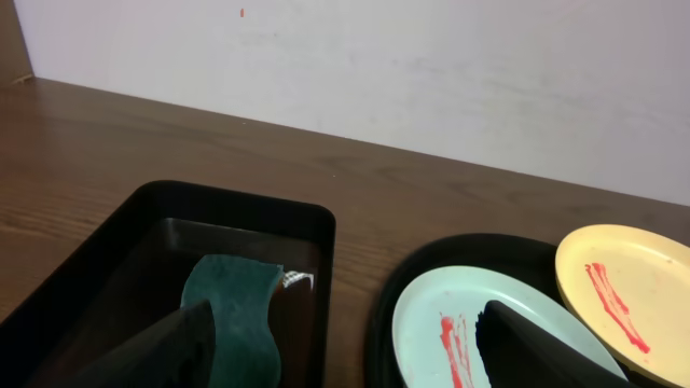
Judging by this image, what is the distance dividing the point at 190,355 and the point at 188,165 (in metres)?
0.411

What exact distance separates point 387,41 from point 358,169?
19.6 cm

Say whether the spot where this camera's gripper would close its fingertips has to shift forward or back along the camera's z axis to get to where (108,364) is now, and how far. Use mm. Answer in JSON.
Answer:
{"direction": "back", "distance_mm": 36}

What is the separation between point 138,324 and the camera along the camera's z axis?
0.255 m

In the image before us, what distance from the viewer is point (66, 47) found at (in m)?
0.543

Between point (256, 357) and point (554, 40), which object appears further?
point (554, 40)

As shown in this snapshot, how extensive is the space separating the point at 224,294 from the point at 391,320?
128 mm

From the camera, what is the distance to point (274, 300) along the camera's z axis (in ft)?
0.965

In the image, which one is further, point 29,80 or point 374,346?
point 29,80

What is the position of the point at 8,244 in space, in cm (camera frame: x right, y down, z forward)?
(-29.0, 4.2, 29.6)

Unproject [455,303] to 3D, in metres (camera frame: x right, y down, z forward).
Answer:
(0.099, 0.100, 0.321)

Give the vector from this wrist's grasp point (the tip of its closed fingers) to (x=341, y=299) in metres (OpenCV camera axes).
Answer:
(-0.005, 0.059, 0.217)

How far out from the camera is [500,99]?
55.8 cm

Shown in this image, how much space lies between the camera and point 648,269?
1.235ft

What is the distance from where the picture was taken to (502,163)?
61.6 cm

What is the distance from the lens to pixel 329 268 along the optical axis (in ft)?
1.043

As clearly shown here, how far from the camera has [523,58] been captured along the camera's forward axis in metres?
0.524

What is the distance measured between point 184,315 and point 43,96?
65.5 cm

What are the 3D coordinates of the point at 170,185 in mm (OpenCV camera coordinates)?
(-170, -9, 335)

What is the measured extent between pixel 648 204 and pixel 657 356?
422 millimetres

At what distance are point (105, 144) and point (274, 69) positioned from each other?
25.9 cm

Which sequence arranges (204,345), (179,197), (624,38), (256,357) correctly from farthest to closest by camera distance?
(624,38) → (179,197) → (256,357) → (204,345)

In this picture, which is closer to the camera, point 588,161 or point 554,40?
point 554,40

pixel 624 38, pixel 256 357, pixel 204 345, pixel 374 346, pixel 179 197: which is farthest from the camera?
pixel 624 38

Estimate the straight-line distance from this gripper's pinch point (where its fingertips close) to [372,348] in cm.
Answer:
18.5

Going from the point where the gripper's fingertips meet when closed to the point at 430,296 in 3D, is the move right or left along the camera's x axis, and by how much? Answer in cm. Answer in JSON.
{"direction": "right", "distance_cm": 7.6}

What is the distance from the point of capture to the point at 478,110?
0.569 m
